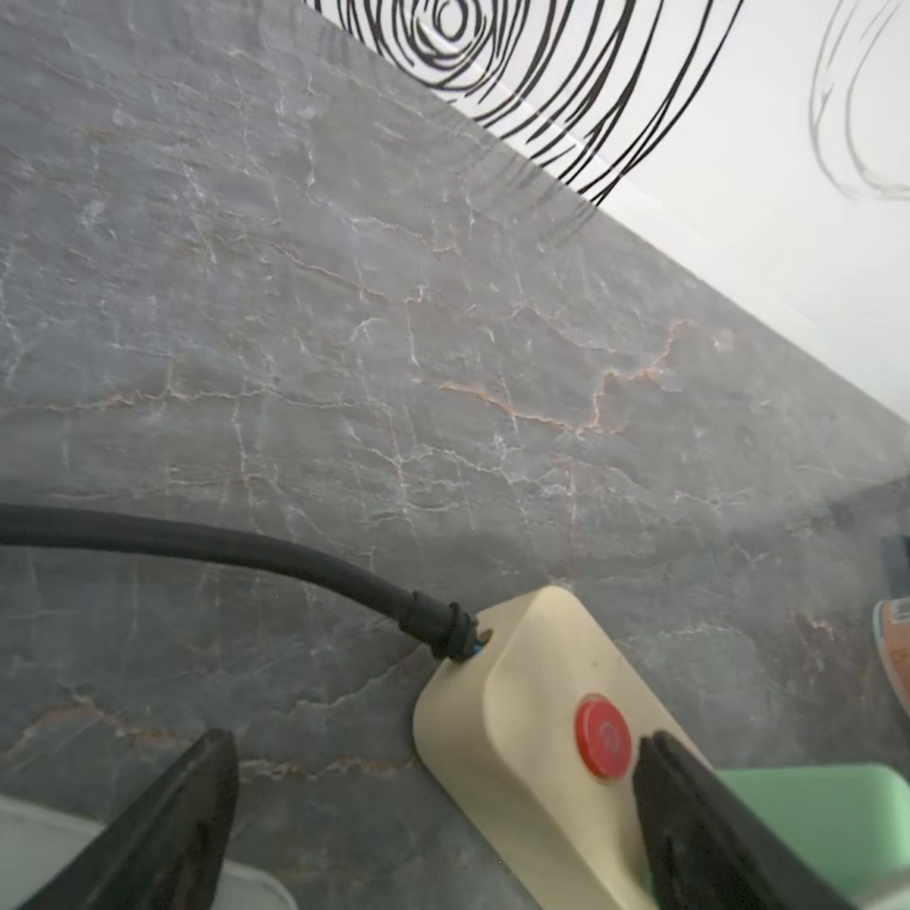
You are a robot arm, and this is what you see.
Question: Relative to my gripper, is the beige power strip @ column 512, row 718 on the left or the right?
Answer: right

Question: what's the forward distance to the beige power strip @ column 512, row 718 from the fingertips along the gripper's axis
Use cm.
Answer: approx. 0.8 cm

